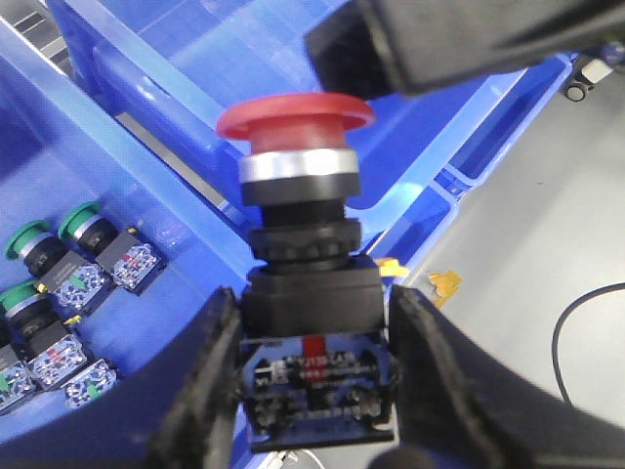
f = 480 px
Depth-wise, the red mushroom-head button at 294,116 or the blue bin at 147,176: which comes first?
The red mushroom-head button.
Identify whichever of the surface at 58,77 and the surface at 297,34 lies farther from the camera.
The surface at 297,34.
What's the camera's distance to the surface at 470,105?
~0.340 m.
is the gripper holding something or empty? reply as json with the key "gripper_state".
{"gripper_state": "holding something"}
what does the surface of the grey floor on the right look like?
plain grey with small specks
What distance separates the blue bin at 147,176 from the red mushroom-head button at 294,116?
~0.180 m.
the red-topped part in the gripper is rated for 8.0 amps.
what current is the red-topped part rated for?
8.0 amps
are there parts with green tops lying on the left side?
yes, there are
